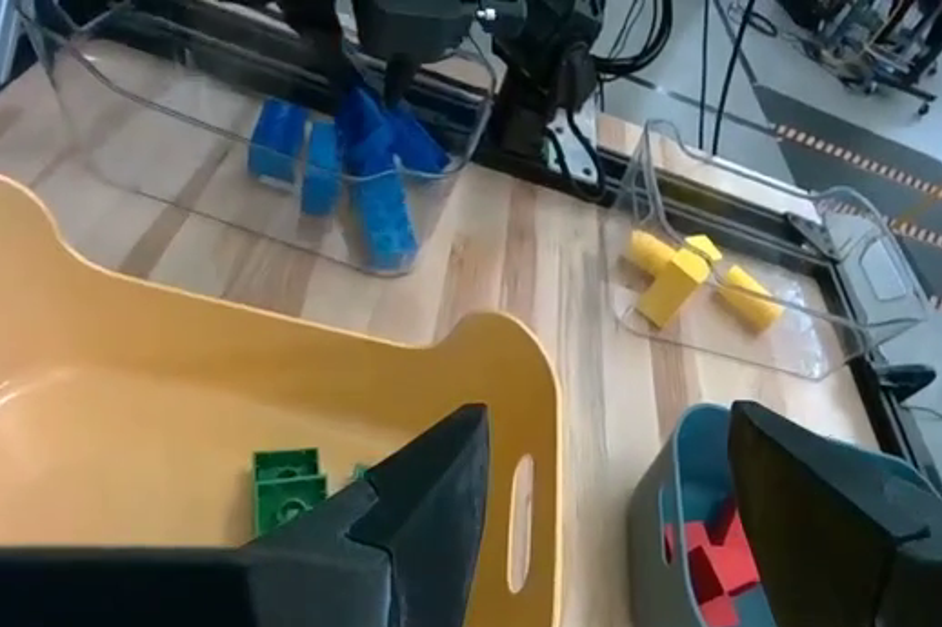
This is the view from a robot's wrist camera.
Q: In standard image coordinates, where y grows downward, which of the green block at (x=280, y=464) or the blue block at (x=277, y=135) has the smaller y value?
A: The blue block.
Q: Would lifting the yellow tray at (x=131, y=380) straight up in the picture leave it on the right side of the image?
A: No.
